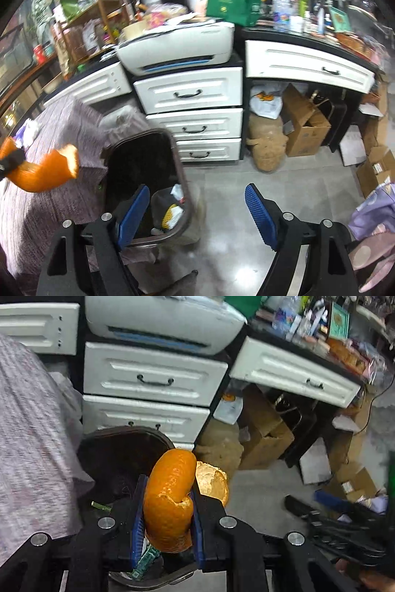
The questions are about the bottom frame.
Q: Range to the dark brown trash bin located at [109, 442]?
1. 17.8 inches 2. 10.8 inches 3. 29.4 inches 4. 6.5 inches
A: 1
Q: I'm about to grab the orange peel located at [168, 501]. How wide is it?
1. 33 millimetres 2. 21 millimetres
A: 2
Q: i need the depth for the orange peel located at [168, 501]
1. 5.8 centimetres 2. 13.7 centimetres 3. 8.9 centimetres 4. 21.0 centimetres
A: 3
